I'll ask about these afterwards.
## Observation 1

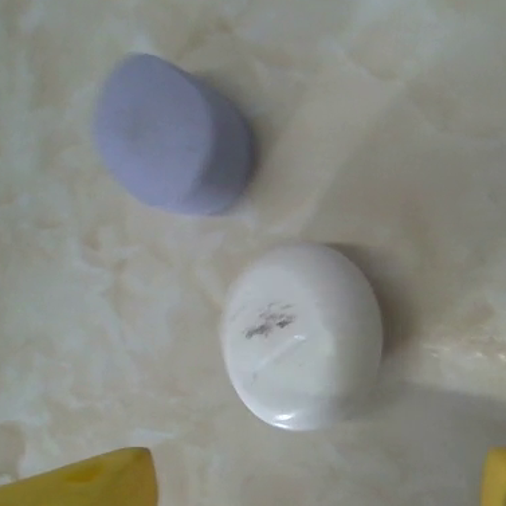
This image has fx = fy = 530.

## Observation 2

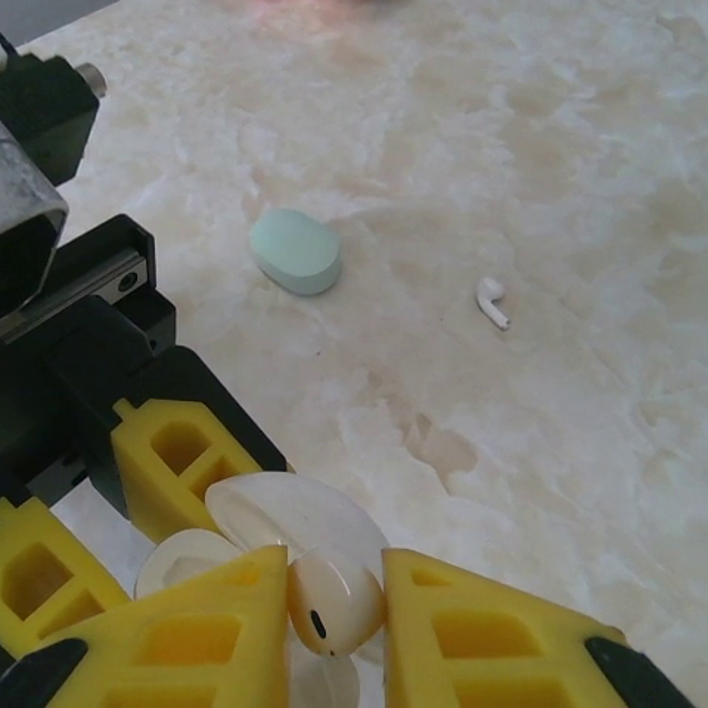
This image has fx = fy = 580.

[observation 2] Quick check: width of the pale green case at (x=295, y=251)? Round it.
6 cm

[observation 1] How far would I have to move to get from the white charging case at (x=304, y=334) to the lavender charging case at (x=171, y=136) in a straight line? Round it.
7 cm

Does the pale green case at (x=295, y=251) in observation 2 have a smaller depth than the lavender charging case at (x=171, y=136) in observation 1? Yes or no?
no

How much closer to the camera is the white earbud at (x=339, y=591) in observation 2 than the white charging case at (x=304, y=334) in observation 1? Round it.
5 cm

